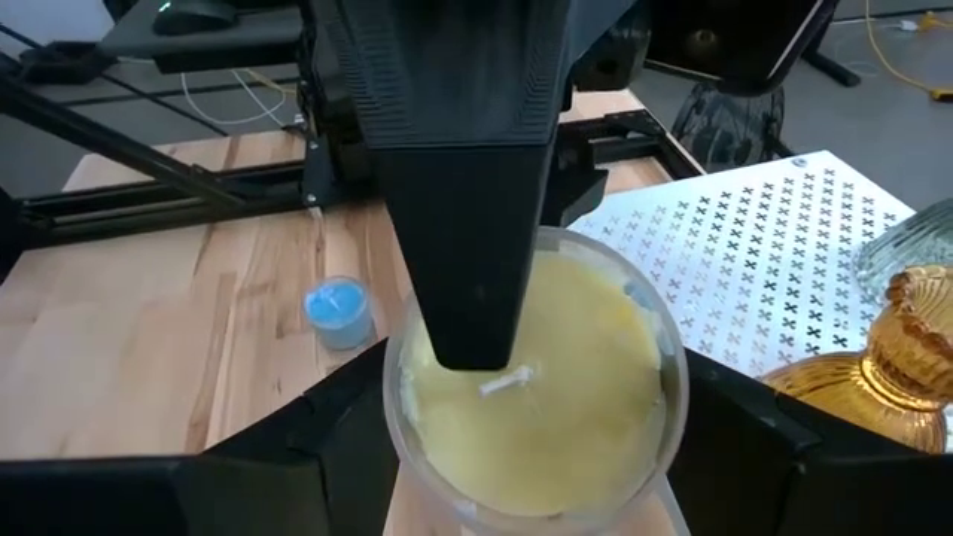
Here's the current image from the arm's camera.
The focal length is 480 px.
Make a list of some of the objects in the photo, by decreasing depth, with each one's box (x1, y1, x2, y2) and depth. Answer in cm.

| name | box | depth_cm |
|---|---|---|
| small blue candle | [304, 277, 372, 350] | 40.0 |
| white patterned paper sheet | [570, 152, 913, 378] | 26.3 |
| clear glass bowl | [855, 200, 953, 305] | 26.2 |
| amber glass goblet | [762, 265, 953, 453] | 14.4 |

